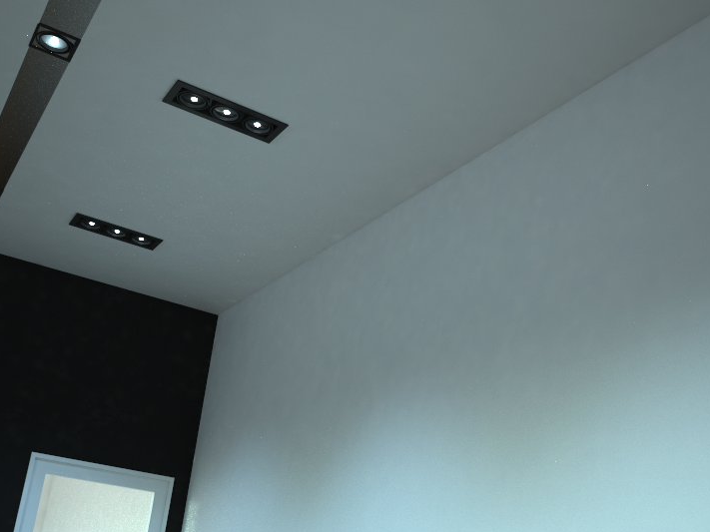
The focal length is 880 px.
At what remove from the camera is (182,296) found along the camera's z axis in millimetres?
7895

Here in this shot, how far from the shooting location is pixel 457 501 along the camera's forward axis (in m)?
4.27

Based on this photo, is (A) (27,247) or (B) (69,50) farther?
(A) (27,247)

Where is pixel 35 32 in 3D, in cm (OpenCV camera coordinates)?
(-157, -114, 450)

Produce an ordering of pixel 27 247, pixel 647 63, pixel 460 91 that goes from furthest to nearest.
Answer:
pixel 27 247
pixel 460 91
pixel 647 63

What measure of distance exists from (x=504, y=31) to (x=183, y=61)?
1.62 m

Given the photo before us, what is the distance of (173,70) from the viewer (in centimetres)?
466

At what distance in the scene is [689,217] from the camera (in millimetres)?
3533

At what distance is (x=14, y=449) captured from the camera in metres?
7.02

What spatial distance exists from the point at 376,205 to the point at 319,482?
1.83 meters

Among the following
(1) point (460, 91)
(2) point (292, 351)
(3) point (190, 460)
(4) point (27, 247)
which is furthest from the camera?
(3) point (190, 460)

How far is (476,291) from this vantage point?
4.68 m

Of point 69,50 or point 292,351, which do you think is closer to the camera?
point 69,50

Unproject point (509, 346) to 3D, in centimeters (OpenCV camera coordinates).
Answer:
(76, 40, 429)

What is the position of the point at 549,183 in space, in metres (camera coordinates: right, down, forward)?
(0.97, -0.41, 4.41)

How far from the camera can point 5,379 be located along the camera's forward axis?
714 centimetres

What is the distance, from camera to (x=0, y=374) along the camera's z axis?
7134 mm

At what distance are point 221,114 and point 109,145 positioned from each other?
0.89 m

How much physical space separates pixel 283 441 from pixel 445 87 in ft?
9.57

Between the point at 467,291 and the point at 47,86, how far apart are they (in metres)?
2.54

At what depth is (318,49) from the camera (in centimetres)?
435

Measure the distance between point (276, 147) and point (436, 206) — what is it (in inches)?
39.6

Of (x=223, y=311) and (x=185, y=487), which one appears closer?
(x=185, y=487)
